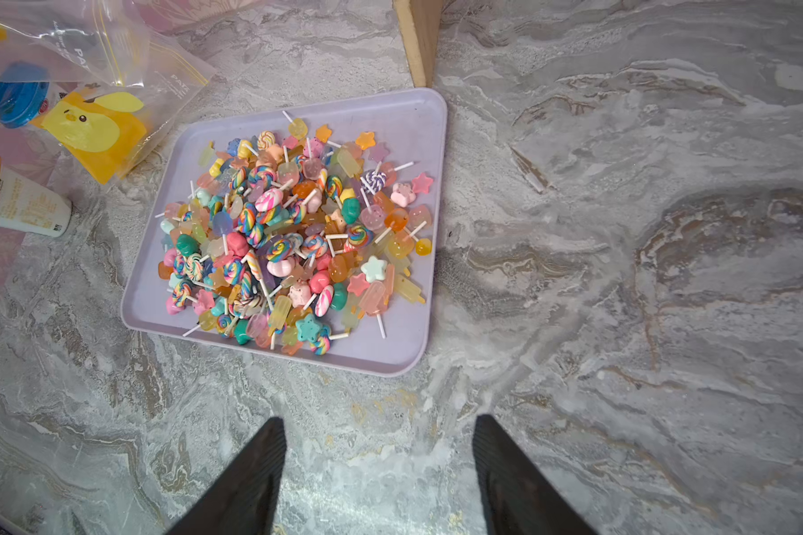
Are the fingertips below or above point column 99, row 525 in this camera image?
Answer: above
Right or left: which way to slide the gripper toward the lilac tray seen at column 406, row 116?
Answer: right
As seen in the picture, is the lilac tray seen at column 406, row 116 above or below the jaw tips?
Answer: above
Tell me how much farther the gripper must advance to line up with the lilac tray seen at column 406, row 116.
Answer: 29.1 centimeters
